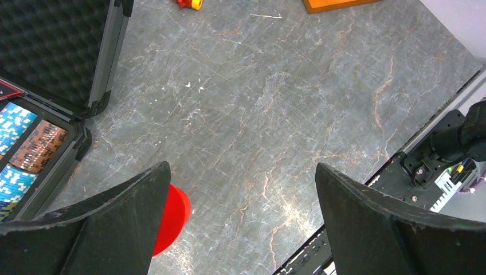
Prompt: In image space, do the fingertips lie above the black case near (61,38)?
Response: no

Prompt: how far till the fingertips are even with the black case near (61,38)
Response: 0.25 metres

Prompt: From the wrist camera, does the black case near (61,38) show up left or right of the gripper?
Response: left

